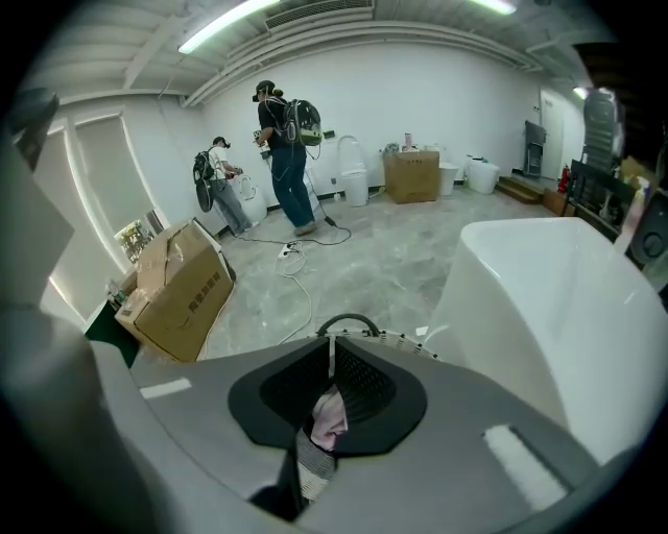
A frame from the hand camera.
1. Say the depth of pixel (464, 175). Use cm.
208.3 centimetres
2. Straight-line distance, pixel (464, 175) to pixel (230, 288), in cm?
370.7 centimetres
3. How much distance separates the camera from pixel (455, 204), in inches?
64.8 inches
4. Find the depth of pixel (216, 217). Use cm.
249.8 centimetres
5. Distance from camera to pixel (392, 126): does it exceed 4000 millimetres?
Nope
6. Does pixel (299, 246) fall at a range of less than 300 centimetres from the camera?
Yep
